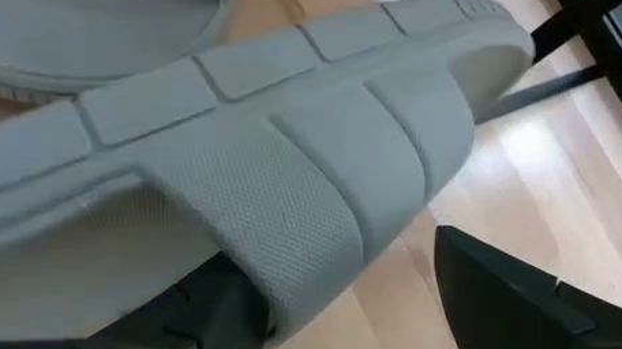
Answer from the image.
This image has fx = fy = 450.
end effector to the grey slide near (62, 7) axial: 0.09 meters
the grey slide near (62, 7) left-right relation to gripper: left
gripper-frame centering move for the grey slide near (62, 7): left 0.11 meters, up 0.05 meters
